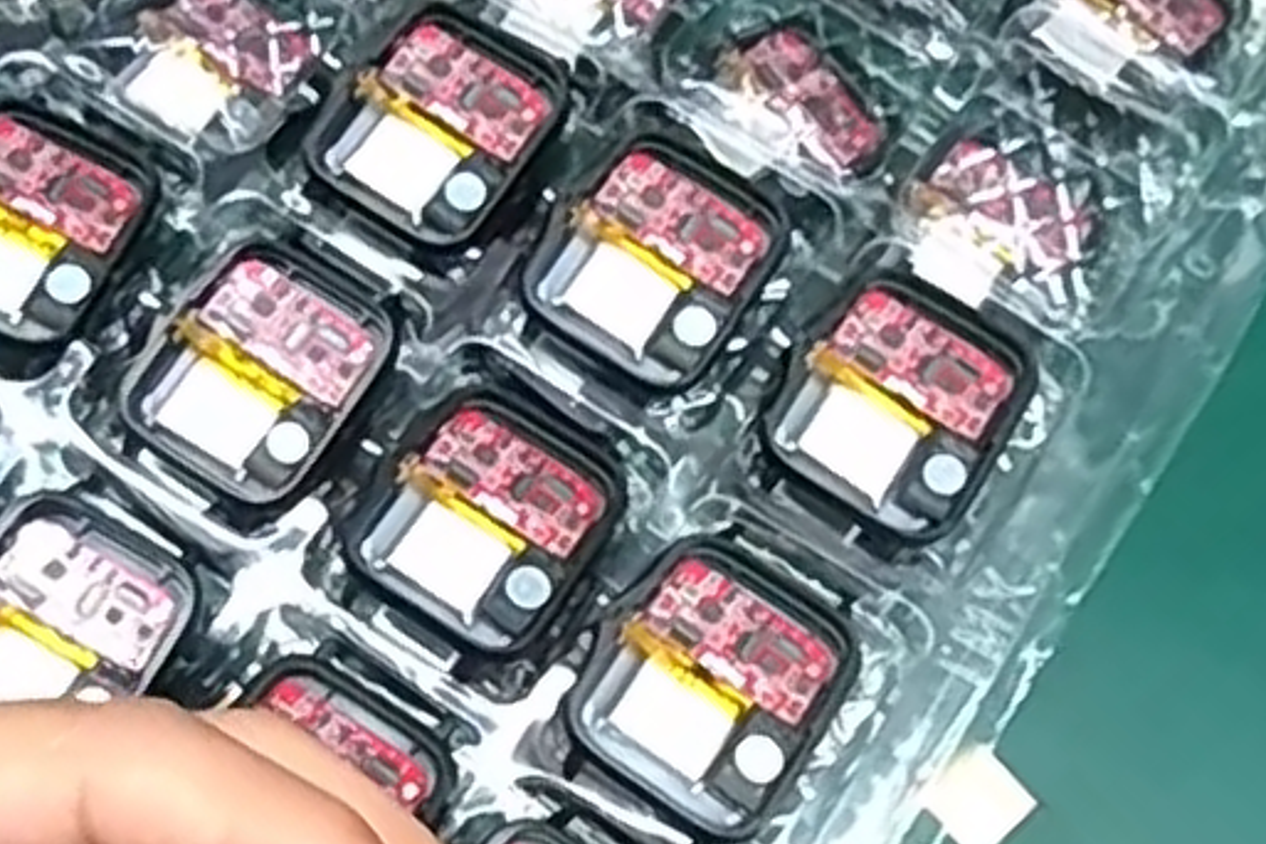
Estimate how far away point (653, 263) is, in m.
0.255
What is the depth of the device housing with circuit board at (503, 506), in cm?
24.4
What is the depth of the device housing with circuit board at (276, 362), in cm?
25.2
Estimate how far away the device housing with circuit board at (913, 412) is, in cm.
24.9
